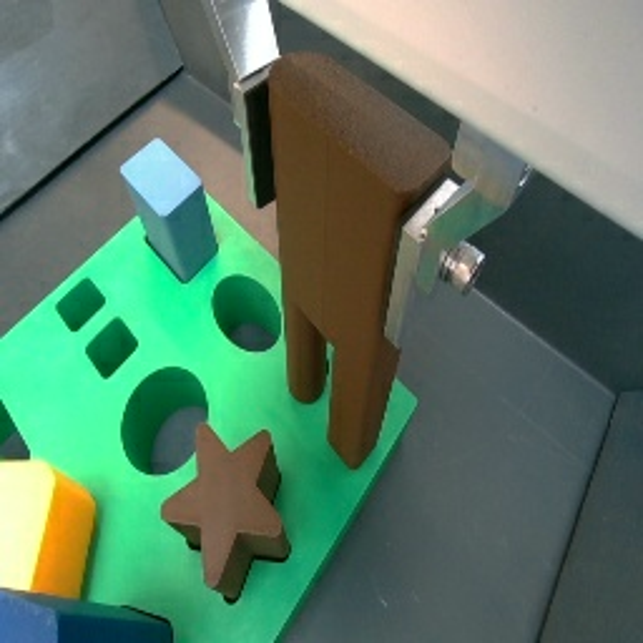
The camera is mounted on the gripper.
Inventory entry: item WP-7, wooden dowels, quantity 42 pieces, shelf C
Q1. How far away from the viewer does the short brown star-shaped peg at (227,503) sit? I need it in mm. No need to be exact. Digits only.
A1. 170

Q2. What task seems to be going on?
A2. Inserting or removing shaped pegs

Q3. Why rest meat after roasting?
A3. To help it keep its juices

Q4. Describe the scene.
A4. A metal gripper holds a brown two-pronged piece over a green board with several holes. A brown star and a light blue block sit in the board, and yellow and dark blue pieces are partly visible at the lower left. The surroundings are grey panels.

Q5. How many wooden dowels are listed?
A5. 42 pieces

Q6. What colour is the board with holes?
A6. Green

Q7. Depth of the point at (131,312) from the viewer? I need it in mm. No need to be exact. Digits only.
A7. 268

Q8. Are the camera and the point at (139,556) separated by more than 90mm? Yes or no?
A8. Yes.

Q9. How far back from the lens is the point at (292,275)? I need it in mm. No need to be exact. Digits only.
A9. 173

